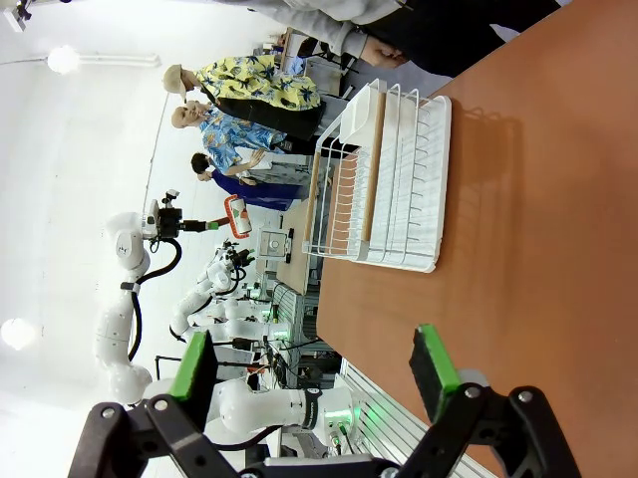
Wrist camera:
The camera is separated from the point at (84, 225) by 126.3 inches.
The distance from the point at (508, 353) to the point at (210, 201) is 139.8 inches.
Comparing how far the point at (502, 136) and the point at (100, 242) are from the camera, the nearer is the point at (502, 136).
